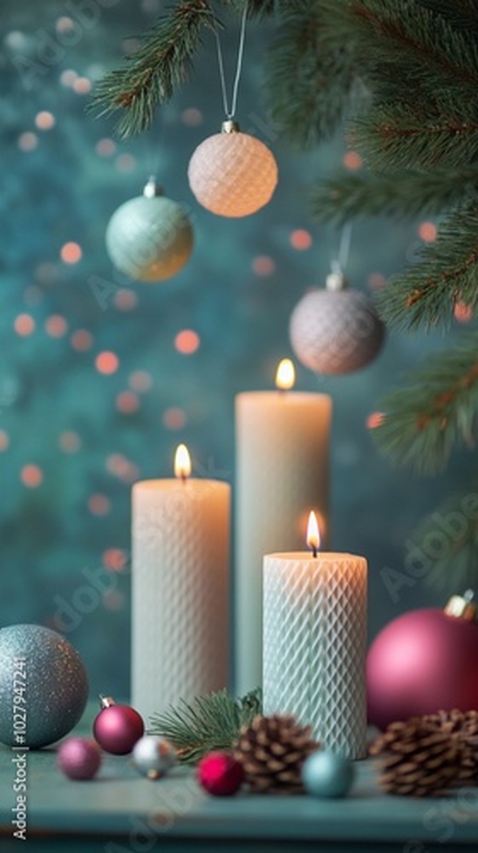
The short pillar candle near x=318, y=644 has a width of 0.07 metres.
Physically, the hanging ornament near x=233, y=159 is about 0.15 metres in length.
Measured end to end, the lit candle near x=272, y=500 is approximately 0.25 metres.
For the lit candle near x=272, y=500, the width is 0.07 metres.
